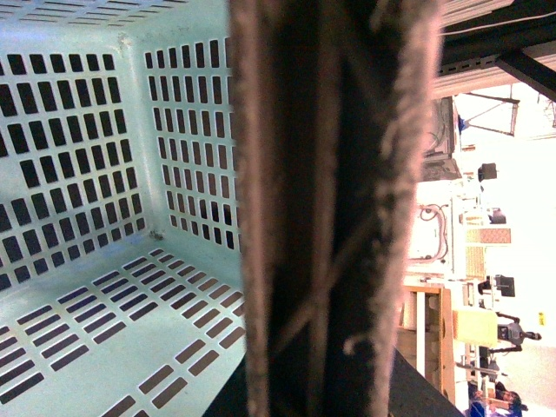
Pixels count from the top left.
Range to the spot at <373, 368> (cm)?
6.2
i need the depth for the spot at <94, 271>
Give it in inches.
6.0
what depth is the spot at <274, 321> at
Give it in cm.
6.7
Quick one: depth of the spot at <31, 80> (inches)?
4.7
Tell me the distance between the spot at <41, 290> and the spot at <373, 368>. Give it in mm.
135
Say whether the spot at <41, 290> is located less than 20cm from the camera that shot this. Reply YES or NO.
YES
